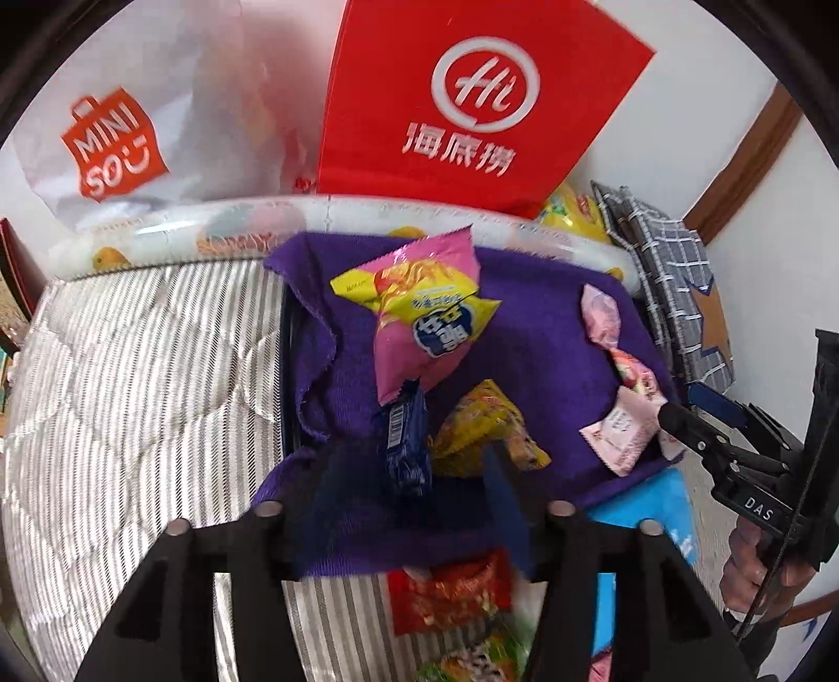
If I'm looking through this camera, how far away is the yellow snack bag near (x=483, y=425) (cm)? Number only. 16.3
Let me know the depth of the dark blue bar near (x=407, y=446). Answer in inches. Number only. 5.5
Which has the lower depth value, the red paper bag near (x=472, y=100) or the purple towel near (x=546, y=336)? red paper bag
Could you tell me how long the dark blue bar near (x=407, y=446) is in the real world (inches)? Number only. 2.0
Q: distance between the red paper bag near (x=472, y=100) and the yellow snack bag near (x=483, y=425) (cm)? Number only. 23.4
